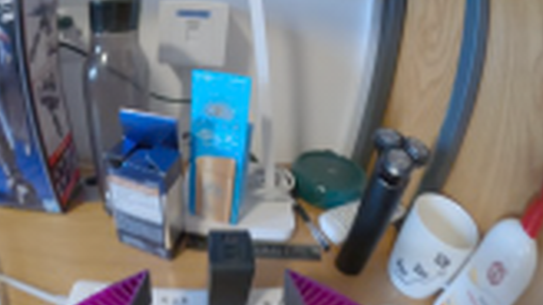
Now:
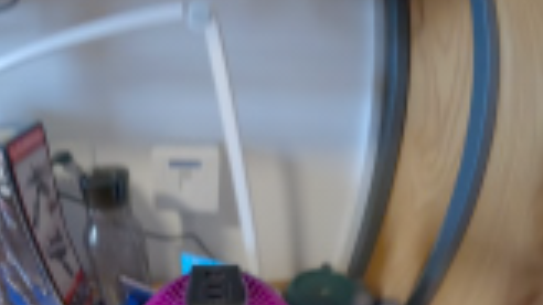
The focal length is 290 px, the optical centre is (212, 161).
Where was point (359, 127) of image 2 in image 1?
[362, 12]
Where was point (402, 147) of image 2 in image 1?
[404, 34]
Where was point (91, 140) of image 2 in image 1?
hidden
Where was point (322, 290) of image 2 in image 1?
[329, 169]
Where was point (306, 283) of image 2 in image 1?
[311, 162]
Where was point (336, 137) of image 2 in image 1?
[340, 17]
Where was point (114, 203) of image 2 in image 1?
[123, 27]
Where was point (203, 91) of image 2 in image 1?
out of view
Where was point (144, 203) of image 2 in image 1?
[143, 68]
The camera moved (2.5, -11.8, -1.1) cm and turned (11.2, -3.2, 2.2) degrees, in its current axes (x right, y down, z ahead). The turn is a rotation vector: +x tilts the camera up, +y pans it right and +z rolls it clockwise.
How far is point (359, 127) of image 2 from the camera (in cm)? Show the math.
Same point in image 1: (362, 12)
Lens distortion: too large to triangulate
Depth ≈ 40.8 cm
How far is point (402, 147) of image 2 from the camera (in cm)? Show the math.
Same point in image 1: (404, 34)
Lens distortion: too large to triangulate
Depth ≈ 36.6 cm
